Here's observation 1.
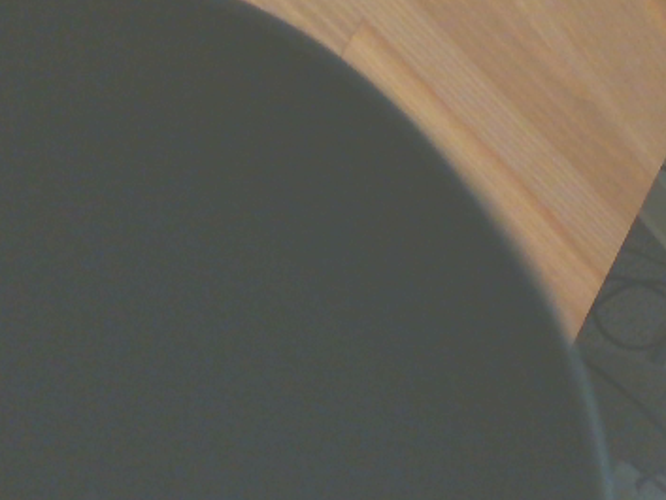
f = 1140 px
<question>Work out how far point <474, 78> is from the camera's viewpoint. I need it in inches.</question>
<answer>15.6 in, roughly.</answer>
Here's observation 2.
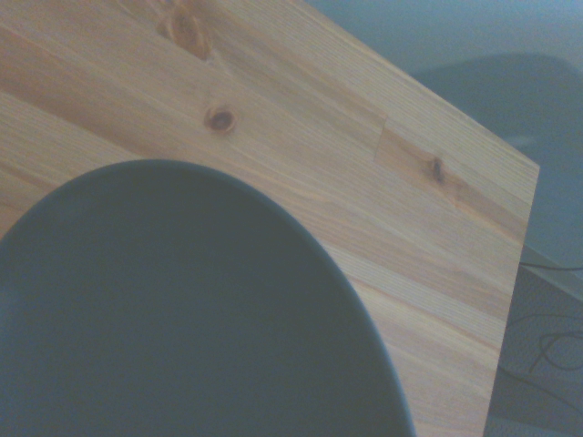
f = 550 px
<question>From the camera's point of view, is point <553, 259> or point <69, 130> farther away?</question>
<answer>Looks like point <553, 259>.</answer>
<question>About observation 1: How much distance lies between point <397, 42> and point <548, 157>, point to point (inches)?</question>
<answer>Looks like 3.7 in.</answer>
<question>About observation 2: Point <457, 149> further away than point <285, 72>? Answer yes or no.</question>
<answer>Yes.</answer>
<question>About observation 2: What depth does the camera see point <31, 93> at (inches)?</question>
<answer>The camera is 12.7 in from point <31, 93>.</answer>
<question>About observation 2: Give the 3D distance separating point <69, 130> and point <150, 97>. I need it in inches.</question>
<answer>Estimated: 2.2 in.</answer>
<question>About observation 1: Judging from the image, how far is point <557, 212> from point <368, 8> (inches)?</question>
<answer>I get 5.2 in.</answer>
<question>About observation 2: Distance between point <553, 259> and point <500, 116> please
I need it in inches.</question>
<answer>They're about 23.3 in apart.</answer>
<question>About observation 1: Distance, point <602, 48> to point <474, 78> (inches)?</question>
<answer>Looks like 2.9 in.</answer>
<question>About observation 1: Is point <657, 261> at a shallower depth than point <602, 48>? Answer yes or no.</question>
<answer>No.</answer>
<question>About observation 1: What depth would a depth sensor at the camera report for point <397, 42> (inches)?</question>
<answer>It's roughly 14.5 in from the lens.</answer>
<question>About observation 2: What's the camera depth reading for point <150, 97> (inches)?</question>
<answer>14.0 in from the camera.</answer>
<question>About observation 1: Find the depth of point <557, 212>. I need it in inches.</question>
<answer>Maybe 17.5 in.</answer>
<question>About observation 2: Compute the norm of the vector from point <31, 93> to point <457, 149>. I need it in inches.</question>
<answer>Looks like 13.3 in.</answer>
